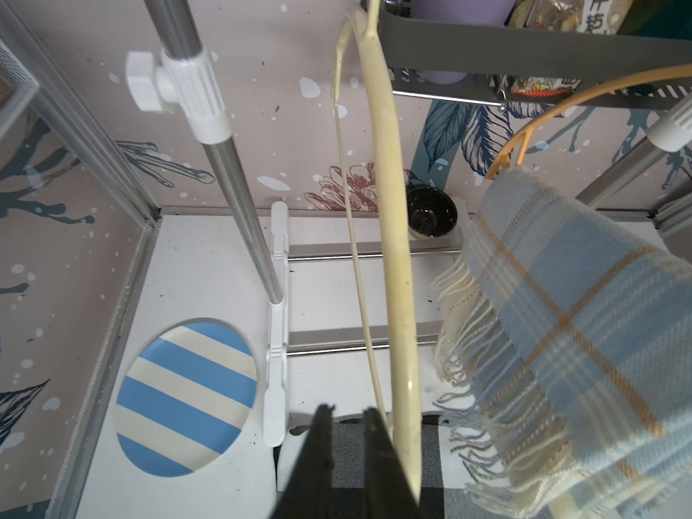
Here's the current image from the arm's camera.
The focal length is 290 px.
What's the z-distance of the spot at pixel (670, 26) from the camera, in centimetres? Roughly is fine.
roughly 23 centimetres

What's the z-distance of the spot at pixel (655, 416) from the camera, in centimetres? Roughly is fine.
roughly 18 centimetres

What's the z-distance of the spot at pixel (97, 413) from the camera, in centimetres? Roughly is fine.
roughly 46 centimetres

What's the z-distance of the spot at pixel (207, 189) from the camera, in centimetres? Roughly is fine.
roughly 60 centimetres

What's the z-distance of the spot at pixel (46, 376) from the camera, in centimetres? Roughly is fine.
roughly 42 centimetres

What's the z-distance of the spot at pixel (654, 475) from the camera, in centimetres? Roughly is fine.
roughly 19 centimetres

